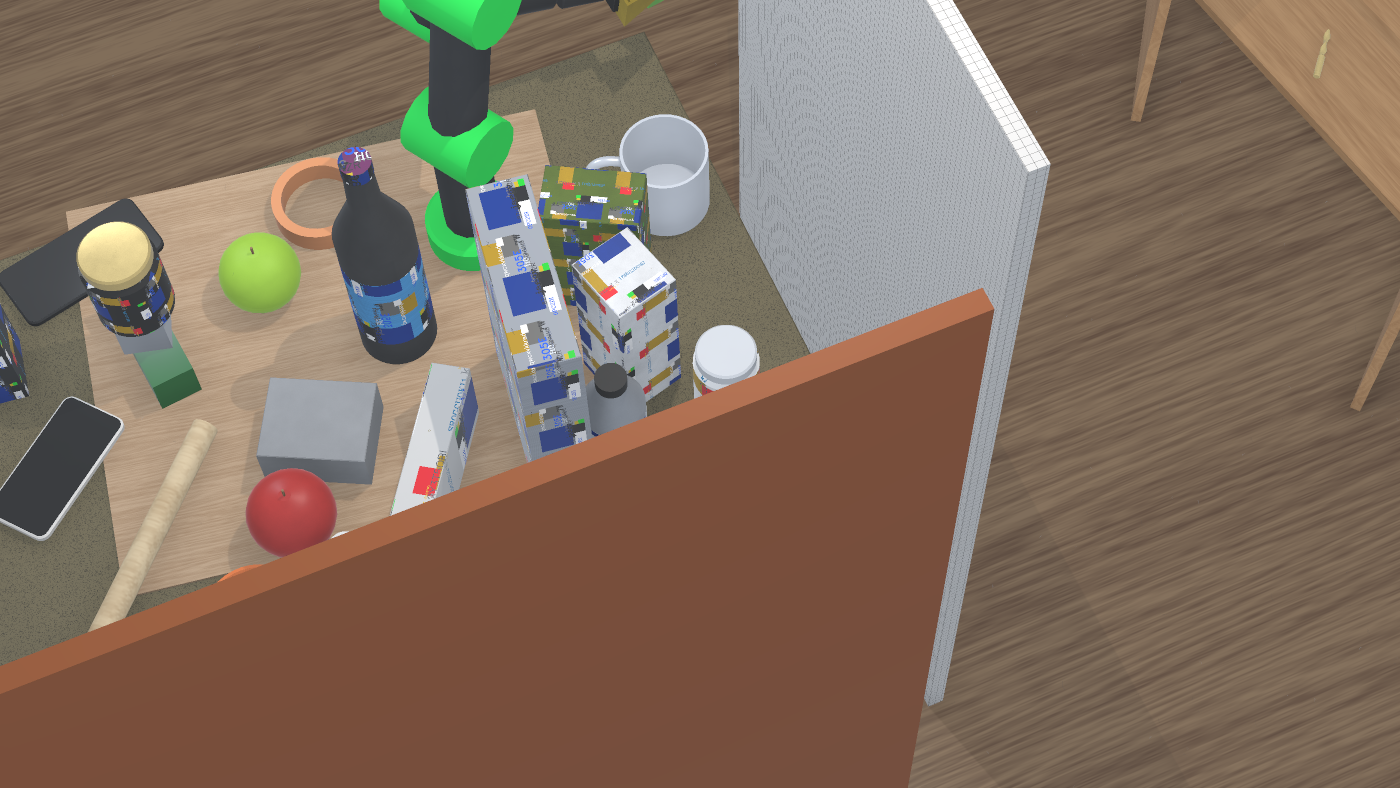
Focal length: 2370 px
Estimate the distance that separates the mug @ column 667, row 170 and the box @ column 438, row 438. Measure in m.
Answer: Roughly 0.4 m
Estimate the distance that separates the point at column 474, row 305 and the point at column 589, row 290. Measure in m.
Answer: Roughly 0.2 m
Estimate the distance that separates the point at column 616, row 621 and the point at column 31, row 393. Measure in m.
Answer: Roughly 0.7 m
Estimate the distance that separates the point at column 725, row 772 and the point at column 658, row 140. Measure in m.
Answer: Roughly 0.6 m
What's the distance from my viewpoint to the box @ column 438, row 438 in m?
Answer: Roughly 2.2 m
